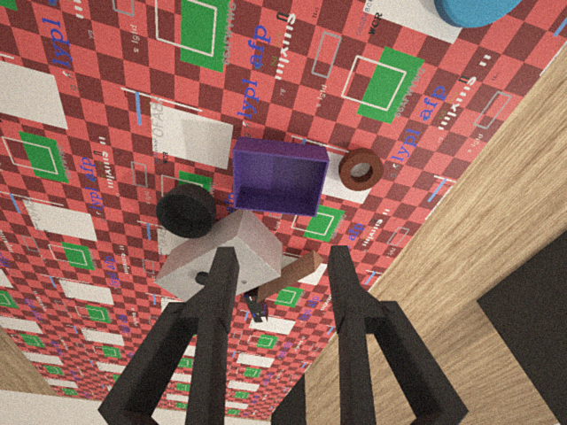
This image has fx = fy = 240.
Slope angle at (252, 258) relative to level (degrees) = 1
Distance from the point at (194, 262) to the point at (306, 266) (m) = 0.197
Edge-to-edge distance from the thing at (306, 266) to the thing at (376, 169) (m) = 0.153
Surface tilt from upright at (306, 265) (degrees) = 0
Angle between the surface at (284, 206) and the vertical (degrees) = 0
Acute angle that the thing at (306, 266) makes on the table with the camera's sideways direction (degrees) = 43
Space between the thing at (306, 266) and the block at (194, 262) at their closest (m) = 0.051
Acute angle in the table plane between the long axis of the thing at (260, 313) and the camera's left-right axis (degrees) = 80
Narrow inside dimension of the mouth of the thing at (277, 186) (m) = 0.087
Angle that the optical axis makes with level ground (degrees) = 54
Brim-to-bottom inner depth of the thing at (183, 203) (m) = 0.039
